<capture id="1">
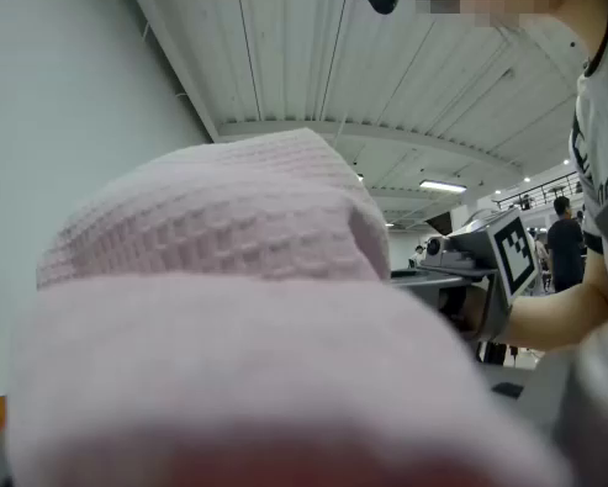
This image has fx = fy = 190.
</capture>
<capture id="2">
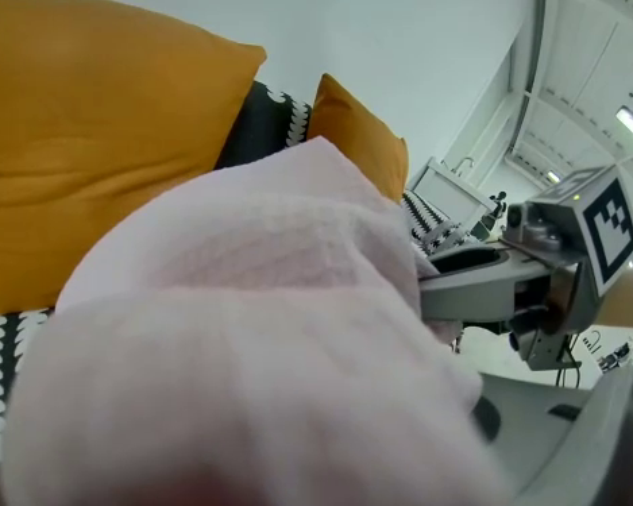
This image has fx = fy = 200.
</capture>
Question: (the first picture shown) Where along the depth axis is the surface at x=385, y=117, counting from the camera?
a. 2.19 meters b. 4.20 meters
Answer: a. 2.19 meters

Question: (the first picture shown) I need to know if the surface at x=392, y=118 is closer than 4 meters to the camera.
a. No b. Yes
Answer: b. Yes

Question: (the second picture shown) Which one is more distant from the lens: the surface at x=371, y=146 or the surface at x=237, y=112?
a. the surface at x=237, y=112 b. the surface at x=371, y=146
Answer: b. the surface at x=371, y=146

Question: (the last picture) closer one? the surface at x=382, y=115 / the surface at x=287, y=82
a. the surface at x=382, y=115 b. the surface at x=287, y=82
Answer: b. the surface at x=287, y=82

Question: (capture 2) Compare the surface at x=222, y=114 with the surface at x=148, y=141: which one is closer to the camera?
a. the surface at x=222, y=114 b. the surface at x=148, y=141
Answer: b. the surface at x=148, y=141

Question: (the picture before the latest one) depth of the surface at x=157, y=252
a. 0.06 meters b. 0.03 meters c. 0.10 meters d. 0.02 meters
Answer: a. 0.06 meters

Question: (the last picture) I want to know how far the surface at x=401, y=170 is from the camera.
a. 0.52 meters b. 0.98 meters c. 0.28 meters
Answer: a. 0.52 meters

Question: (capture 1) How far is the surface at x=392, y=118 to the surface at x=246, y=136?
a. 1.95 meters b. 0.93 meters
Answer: a. 1.95 meters

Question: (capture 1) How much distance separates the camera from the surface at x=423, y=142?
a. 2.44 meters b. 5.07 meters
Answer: a. 2.44 meters

